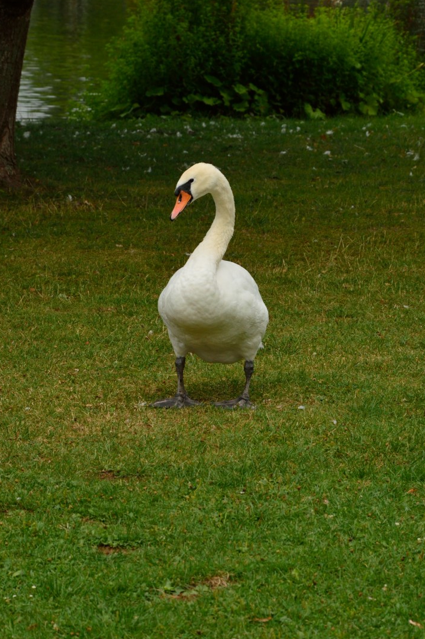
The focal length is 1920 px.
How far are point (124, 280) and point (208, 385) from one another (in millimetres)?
5315

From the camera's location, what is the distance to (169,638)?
7856 mm

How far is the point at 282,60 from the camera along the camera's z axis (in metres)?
42.0

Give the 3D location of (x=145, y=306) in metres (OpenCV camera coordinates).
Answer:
(-0.63, -0.12, 17.93)

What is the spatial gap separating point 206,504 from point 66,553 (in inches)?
46.5

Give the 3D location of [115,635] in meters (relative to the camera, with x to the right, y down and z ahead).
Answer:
(-0.40, 1.29, 7.88)

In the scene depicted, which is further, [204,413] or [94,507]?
[204,413]

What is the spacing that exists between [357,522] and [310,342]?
6.33 meters

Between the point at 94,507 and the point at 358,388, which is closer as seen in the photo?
the point at 94,507

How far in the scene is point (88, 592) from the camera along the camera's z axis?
333 inches

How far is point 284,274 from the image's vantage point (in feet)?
65.2

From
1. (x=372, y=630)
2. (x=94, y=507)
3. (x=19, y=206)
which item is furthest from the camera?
(x=19, y=206)

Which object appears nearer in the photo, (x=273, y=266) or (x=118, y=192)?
(x=273, y=266)

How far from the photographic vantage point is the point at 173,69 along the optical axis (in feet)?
136

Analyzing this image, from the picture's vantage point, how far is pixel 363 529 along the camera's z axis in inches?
377

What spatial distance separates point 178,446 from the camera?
11482mm

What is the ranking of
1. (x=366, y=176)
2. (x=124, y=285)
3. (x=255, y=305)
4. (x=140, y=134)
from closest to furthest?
(x=255, y=305) < (x=124, y=285) < (x=366, y=176) < (x=140, y=134)

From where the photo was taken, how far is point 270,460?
11063 mm

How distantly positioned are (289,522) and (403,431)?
96.2 inches

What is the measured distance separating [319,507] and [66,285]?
30.8 ft

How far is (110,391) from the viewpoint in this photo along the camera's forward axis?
44.6 ft

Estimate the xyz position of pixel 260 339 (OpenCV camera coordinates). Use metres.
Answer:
(0.32, 0.13, 12.85)

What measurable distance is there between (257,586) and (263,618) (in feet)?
1.53
